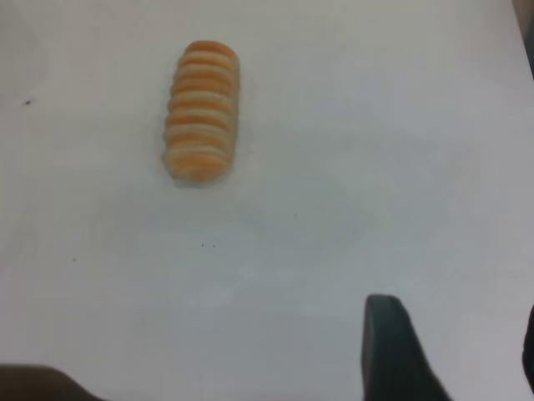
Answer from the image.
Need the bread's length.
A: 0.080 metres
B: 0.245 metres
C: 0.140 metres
C
